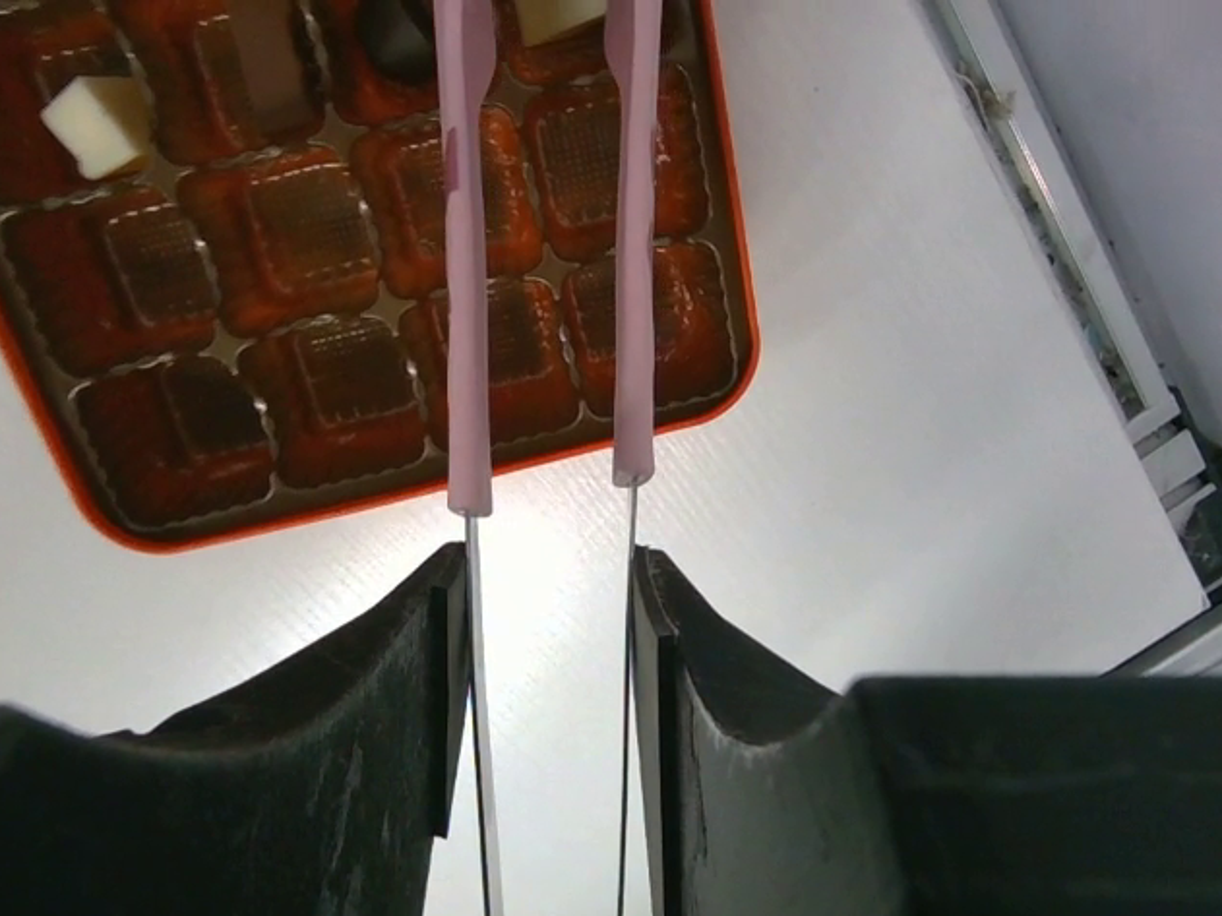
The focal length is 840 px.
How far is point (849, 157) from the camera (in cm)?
26.3
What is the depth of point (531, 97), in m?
0.21
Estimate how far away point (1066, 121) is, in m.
0.29
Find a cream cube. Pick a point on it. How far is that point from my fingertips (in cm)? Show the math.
Where the fingertips would meet: pixel (554, 566), depth ~ 14.9 cm
Cream cube: pixel (95, 117), depth ~ 19.8 cm
Forward = object depth - fingertip depth = 19.8 - 14.9 = 4.9 cm
Right of the fingertips ~ -11.1 cm
Down from the fingertips ~ -10.0 cm
Total distance = sqrt(forward**2 + right**2 + down**2) = sqrt(4.9**2 + (-11.1)**2 + (-10.0)**2) = 15.7 cm
